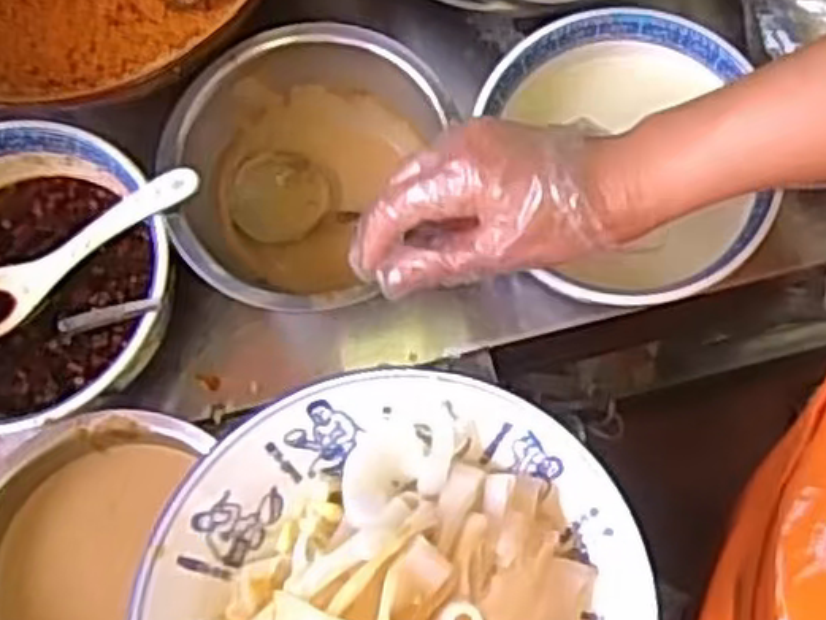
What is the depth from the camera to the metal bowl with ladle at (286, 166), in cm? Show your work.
Edge pixels: (163, 128), (446, 126)
Real size parallel to the image plane ~ 17.4 cm
Apparent size = sqrt((446 - 163)**2 + (128 - 126)**2) = 283 px
Focal length ~ 1070 px
Distance = focal length * real size / apparent size = 1070 * 17.4 / 283 = 65.8 cm
